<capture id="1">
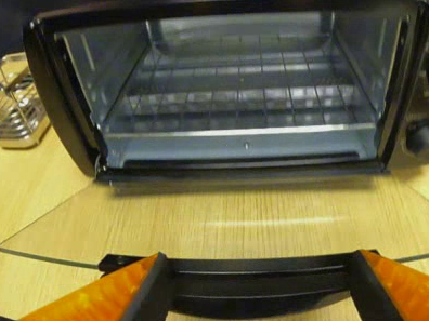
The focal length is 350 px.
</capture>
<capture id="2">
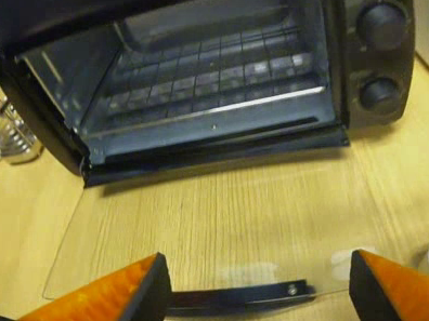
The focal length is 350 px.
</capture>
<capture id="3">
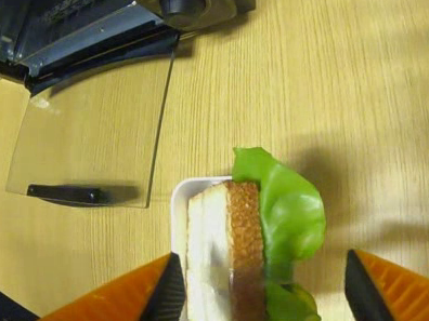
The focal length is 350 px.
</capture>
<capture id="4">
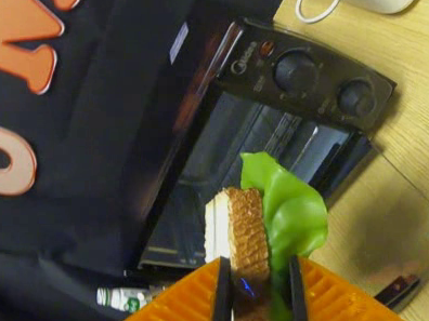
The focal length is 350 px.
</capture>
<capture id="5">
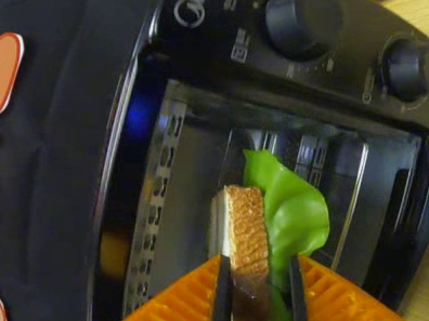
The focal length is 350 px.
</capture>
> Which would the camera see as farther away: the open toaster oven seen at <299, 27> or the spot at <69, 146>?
the spot at <69, 146>
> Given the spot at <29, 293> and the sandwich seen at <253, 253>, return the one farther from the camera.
the spot at <29, 293>
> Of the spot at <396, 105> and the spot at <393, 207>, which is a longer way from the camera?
the spot at <393, 207>
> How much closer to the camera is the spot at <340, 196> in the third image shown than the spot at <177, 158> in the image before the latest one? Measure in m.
0.074 m
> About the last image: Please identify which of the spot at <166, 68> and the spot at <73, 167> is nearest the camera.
the spot at <166, 68>
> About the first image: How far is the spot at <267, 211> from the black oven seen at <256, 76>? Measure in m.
0.173 m
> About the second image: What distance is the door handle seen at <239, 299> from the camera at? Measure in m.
0.208 m
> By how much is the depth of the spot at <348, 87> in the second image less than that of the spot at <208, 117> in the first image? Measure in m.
0.075 m
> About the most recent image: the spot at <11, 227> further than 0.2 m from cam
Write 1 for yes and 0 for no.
1
